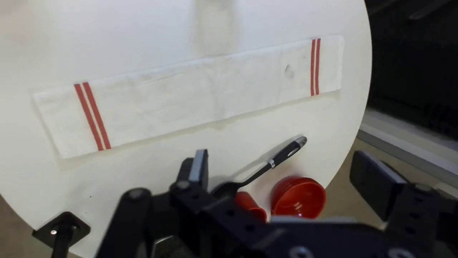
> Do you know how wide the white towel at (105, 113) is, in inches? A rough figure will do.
5 inches.
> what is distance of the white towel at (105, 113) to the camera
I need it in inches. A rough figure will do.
20 inches.
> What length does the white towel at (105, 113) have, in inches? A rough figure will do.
26 inches.
